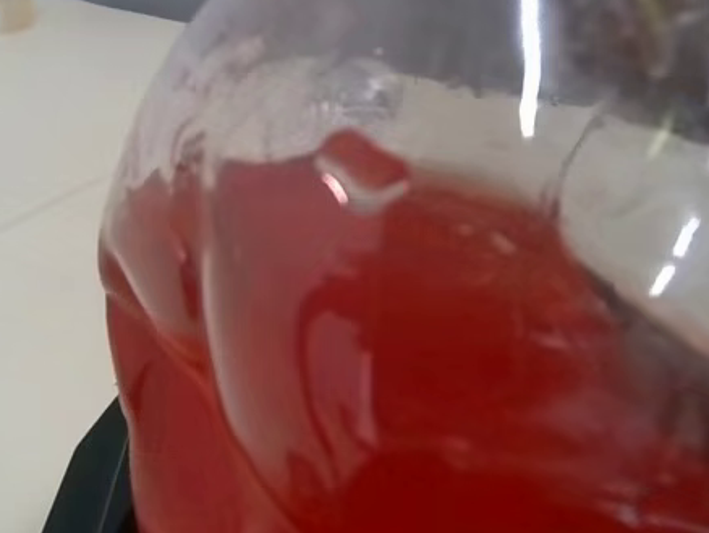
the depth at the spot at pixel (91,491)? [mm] ~66 millimeters.
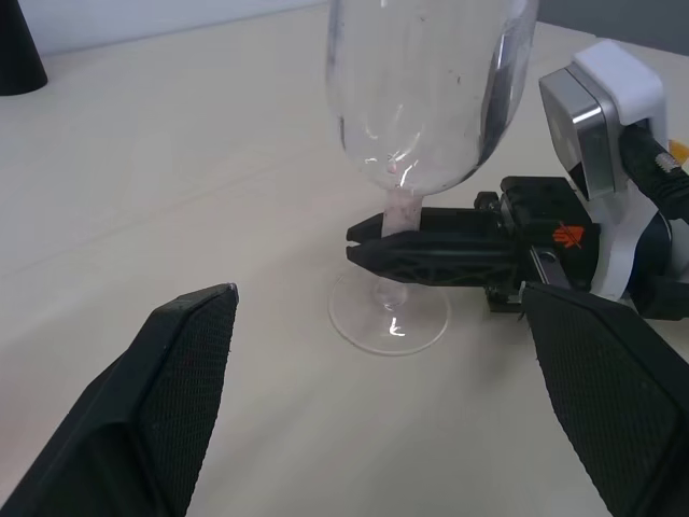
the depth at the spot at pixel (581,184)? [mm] ~165 millimeters.
